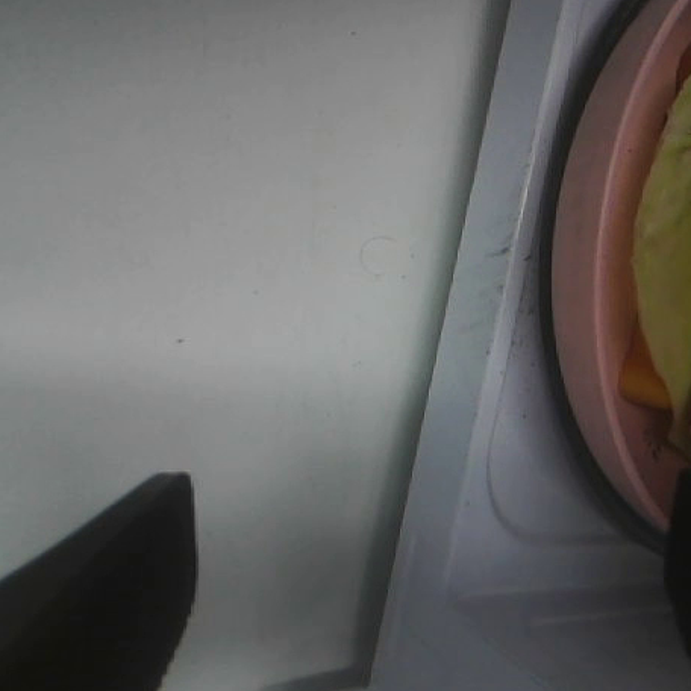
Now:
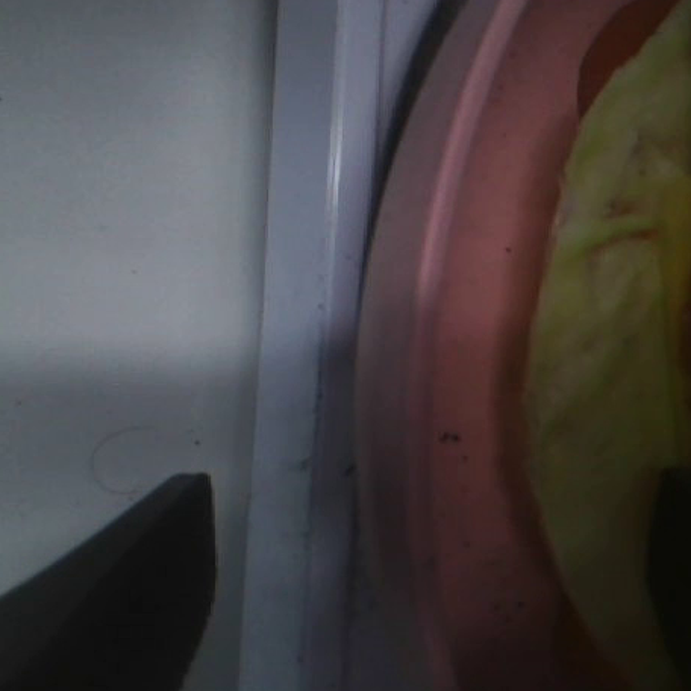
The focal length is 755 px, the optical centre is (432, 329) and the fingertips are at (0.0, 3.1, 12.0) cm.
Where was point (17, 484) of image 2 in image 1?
[324, 251]
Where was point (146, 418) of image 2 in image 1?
[390, 231]
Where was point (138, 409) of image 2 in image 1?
[387, 224]
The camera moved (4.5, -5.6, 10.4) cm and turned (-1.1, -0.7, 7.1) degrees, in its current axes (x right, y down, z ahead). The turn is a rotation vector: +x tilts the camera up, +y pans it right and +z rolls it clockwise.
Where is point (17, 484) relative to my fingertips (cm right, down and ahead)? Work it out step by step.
In image 1: (324, 251)
Lens distortion: small
With the camera's turn undone = (324, 251) rotated by (1.1, 0.7, -7.1) degrees = (323, 250)
Disparity in x = 323 - 17 = 306 px
Pixels from centre = 323 - 432 = -109 px
Depth = (focal length * move right - pixels from centre * move ahead) / disparity = (755 * 4.5 - (-109) * 10.4) / 306 = (3397.5 - (-1133.6)) / 306 = 4531.1 / 306 = 14.8 cm
Right of the camera = (x - centre x) * depth / focal length = (17 - 432) * 14.8 / 755 = -8.1 cm
Down from the camera = (y - centre y) * depth / focal length = (484 - 329) * 14.8 / 755 = 3.0 cm
From the fingertips = (right, down, depth) - fingertips = (-8.1, 3.0, 14.8) - (0.0, 3.1, 12.0) = (-8.1, -0.1, 2.8) cm
Would the fingertips close on that exact spot? no
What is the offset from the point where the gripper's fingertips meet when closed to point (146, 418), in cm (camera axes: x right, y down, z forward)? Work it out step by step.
In image 1: (390, 231)
Lens distortion: small
With the camera's turn undone = (390, 231) rotated by (1.1, 0.7, -7.1) degrees = (386, 222)
Disparity in x = 386 - 146 = 240 px
Pixels from centre = 386 - 432 = -46 px
Depth = (focal length * move right - pixels from centre * move ahead) / disparity = (755 * 4.5 - (-46) * 10.4) / 240 = (3397.5 - (-478.4)) / 240 = 3875.9 / 240 = 16.1 cm
Right of the camera = (x - centre x) * depth / focal length = (146 - 432) * 16.1 / 755 = -6.1 cm
Down from the camera = (y - centre y) * depth / focal length = (418 - 329) * 16.1 / 755 = 1.9 cm
From the fingertips = (right, down, depth) - fingertips = (-6.1, 1.9, 16.1) - (0.0, 3.1, 12.0) = (-6.1, -1.2, 4.1) cm
Would the fingertips close on that exact spot? no
